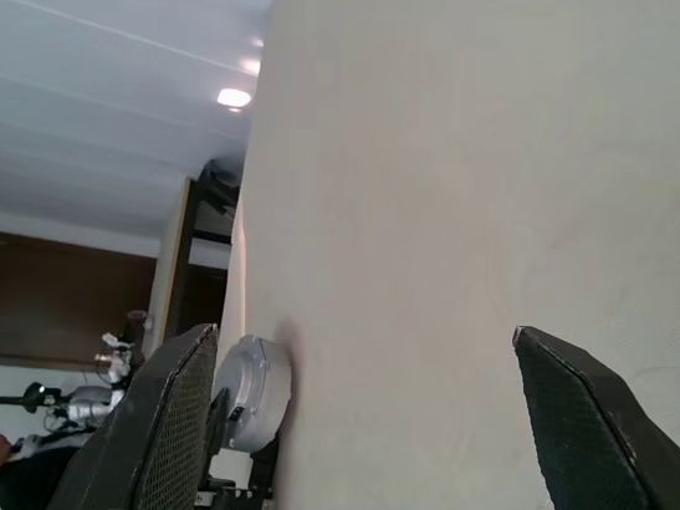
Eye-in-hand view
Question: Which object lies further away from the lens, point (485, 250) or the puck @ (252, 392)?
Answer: puck @ (252, 392)

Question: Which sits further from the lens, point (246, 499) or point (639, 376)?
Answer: point (246, 499)

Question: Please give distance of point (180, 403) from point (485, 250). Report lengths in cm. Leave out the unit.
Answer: 19.8

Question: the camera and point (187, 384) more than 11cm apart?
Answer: Nope

